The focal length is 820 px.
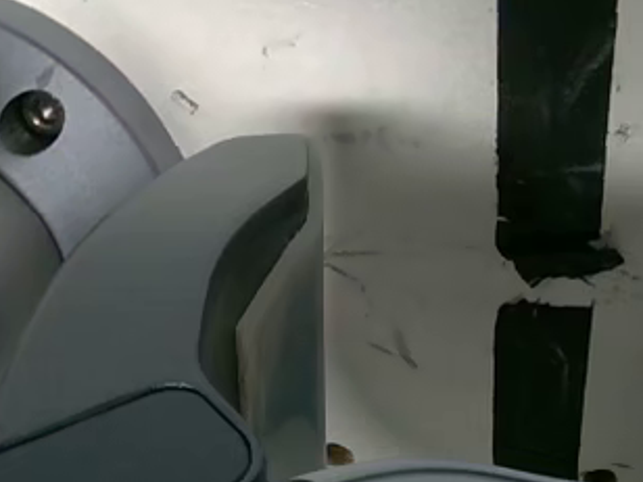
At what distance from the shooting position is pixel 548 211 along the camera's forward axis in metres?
0.159

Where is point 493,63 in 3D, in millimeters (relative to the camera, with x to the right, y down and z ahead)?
(30, -31, 146)

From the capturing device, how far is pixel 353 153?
0.529ft

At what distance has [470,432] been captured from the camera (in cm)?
19.2

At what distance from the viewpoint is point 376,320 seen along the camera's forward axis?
0.593 feet

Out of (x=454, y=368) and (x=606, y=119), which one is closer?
(x=606, y=119)

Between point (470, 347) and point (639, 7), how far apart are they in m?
0.078

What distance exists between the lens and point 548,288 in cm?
16.7

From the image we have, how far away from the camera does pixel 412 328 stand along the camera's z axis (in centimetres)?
18.0

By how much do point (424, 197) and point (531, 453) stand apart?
7.1 cm

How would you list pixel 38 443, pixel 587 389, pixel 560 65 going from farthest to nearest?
pixel 587 389, pixel 560 65, pixel 38 443

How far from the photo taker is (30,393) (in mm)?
76

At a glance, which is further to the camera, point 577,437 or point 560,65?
point 577,437

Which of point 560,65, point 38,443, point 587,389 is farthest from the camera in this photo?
point 587,389

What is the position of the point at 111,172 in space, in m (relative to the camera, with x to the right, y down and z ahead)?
(-0.041, -0.013, 0.158)

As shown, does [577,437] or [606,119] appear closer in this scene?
[606,119]

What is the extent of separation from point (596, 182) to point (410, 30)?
0.045 metres

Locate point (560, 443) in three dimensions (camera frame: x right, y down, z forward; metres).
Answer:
(0.055, 0.046, 0.187)

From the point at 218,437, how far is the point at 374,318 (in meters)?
0.113

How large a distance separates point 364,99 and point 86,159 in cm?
5.5

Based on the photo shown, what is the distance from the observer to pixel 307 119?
0.160 m

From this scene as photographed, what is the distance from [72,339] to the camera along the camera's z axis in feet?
0.267
